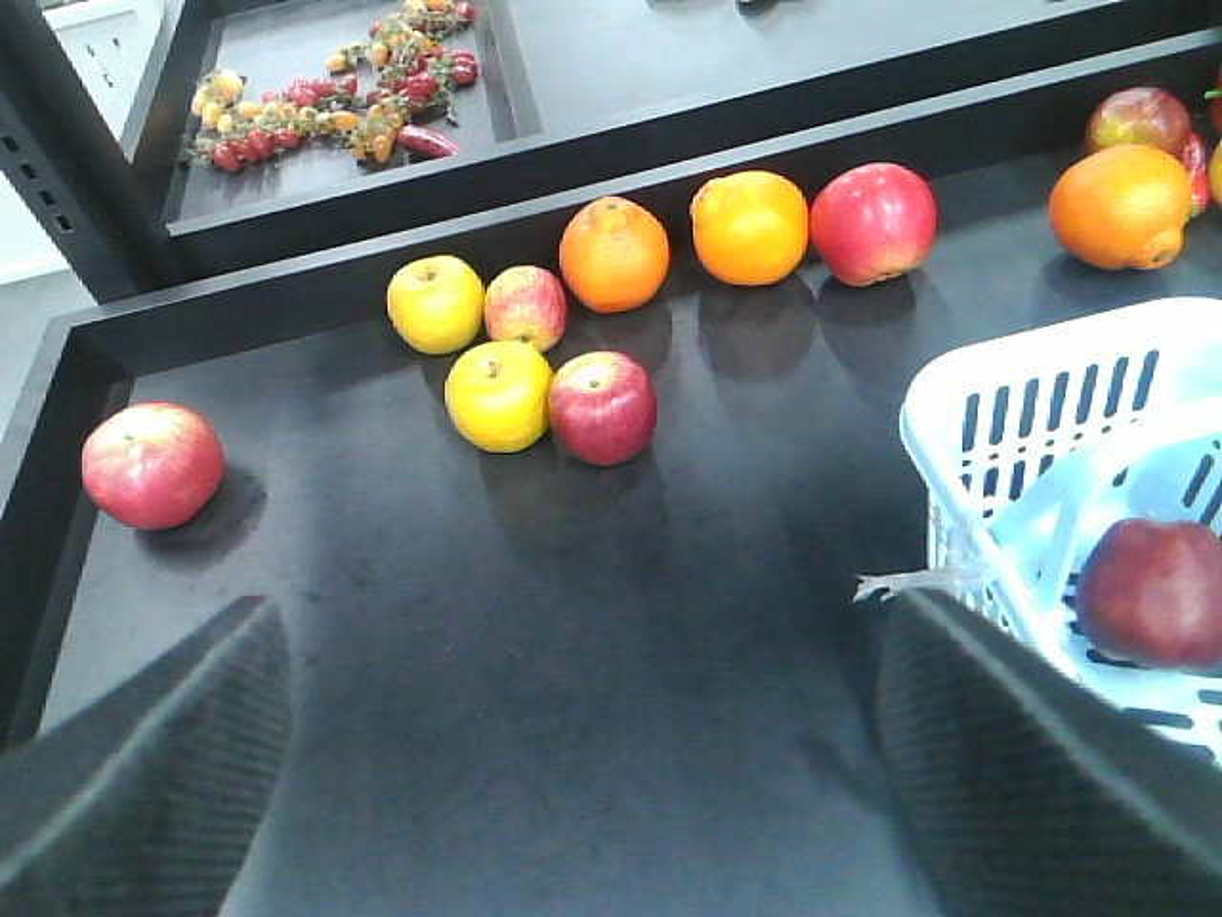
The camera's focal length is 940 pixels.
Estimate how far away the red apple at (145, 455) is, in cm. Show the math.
True size ≈ 9.0 cm
Edge pixels: (109, 418), (199, 509)
Size in pixels = √((199 - 109)² + (509 - 418)²) = 128 px
Distance from the camera = focal length × true size / size in pixels = 940 × 9.0 / 128 = 66.1 cm
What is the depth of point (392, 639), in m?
0.608
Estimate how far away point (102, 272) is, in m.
0.808
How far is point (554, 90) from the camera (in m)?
1.080
